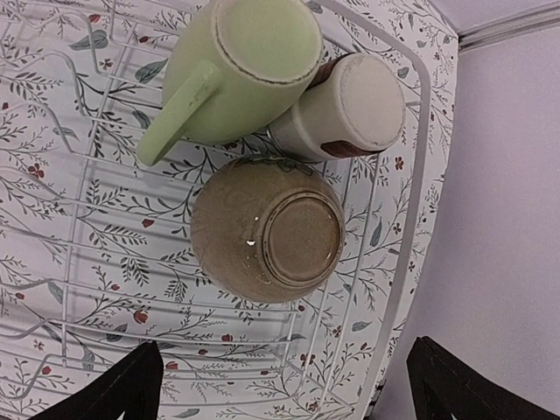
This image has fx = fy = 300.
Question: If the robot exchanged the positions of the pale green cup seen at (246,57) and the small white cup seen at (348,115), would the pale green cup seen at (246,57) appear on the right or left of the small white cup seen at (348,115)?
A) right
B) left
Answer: A

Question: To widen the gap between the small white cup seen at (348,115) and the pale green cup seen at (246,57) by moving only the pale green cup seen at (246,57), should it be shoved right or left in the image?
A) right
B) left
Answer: B

